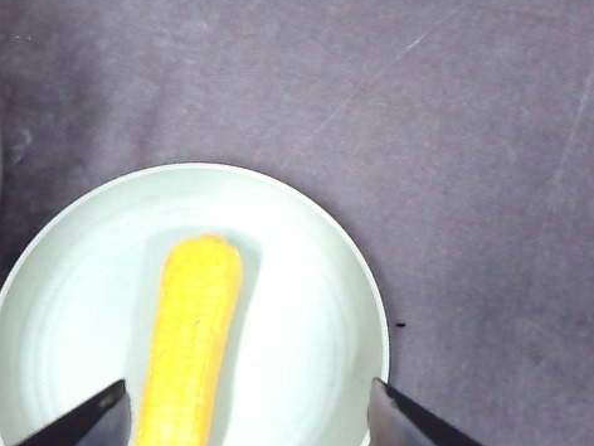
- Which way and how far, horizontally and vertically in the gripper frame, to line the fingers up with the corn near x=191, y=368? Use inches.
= 1.1 left, then 2.3 down
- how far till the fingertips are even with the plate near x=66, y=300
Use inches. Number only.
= 6.7
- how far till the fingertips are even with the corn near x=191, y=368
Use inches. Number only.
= 4.6
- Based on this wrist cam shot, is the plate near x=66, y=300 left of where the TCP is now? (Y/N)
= Y.
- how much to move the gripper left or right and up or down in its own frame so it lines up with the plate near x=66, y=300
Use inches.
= 3.9 left, then 1.9 down
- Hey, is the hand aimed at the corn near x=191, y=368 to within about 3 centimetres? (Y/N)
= N.
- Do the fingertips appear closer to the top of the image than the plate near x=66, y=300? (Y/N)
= N.
